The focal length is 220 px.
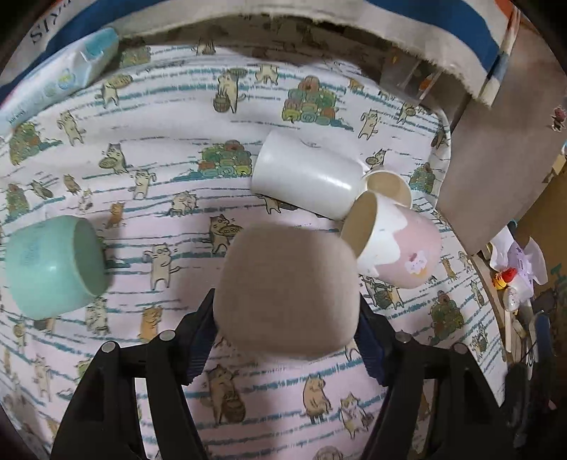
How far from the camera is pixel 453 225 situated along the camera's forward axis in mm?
337

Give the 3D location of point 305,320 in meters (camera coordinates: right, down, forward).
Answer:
(0.010, 0.036, 0.088)

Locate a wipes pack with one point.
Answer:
(60, 78)

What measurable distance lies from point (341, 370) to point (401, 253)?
0.118m

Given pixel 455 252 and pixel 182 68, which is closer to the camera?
pixel 182 68

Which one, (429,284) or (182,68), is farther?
(429,284)

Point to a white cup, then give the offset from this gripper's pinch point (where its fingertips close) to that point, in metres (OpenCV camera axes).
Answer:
(308, 179), offset (0.028, -0.094, 0.090)

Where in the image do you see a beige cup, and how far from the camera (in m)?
[285, 290], 0.094 m

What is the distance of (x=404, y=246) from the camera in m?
0.171

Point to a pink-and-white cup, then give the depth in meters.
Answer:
(393, 251), 0.172 meters

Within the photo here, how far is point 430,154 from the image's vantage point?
34.8 cm

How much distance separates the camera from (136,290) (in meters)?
0.170

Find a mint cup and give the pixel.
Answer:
[53, 265]

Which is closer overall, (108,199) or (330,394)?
(330,394)

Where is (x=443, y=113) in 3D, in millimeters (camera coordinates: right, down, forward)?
(311, -237, 282)

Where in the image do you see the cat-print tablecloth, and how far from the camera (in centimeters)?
(170, 166), 24.9 centimeters

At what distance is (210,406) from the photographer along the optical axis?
12.8cm

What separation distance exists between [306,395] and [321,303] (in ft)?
0.386

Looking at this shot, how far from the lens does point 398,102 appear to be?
245mm

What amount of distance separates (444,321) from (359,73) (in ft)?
1.258

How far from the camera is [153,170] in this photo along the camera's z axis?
243 millimetres

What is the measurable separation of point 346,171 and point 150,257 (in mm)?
224

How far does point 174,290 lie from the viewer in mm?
181
